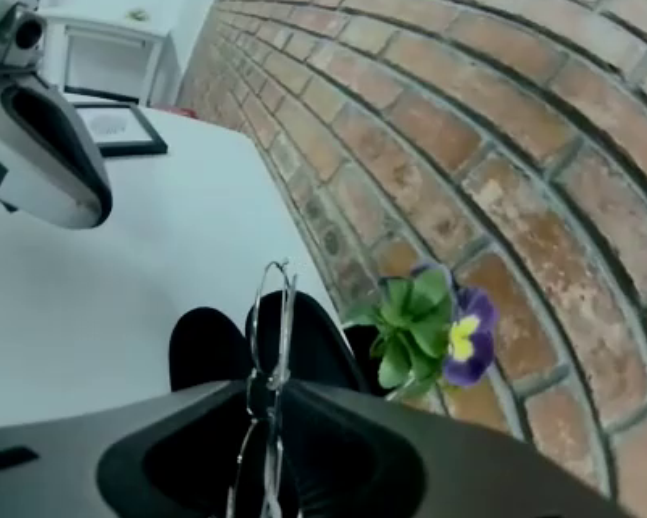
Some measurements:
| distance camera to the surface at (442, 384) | 211 mm |
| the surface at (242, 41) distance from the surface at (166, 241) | 800 mm |
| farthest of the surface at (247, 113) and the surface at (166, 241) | the surface at (247, 113) |
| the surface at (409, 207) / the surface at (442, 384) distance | 173 mm |
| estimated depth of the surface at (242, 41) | 601 mm |
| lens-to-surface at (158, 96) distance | 1303 mm |
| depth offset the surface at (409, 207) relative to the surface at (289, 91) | -158 mm |
